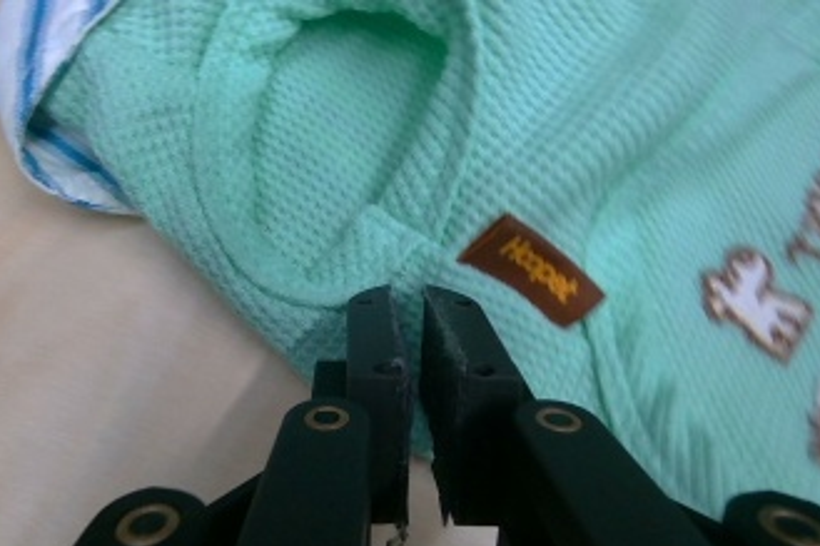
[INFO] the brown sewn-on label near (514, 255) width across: 1.1 cm
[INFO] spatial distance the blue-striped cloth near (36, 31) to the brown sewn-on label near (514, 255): 10.0 cm
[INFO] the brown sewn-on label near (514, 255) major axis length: 2.5 cm
